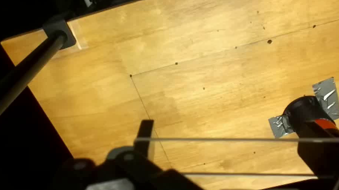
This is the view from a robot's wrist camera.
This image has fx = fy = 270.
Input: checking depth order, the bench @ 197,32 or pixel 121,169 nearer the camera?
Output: pixel 121,169
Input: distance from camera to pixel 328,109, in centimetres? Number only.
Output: 64.2
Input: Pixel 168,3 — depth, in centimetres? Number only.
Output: 51.5
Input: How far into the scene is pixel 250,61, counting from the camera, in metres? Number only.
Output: 0.576
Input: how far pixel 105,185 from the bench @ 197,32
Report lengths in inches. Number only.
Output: 18.5
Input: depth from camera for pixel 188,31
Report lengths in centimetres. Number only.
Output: 54.2
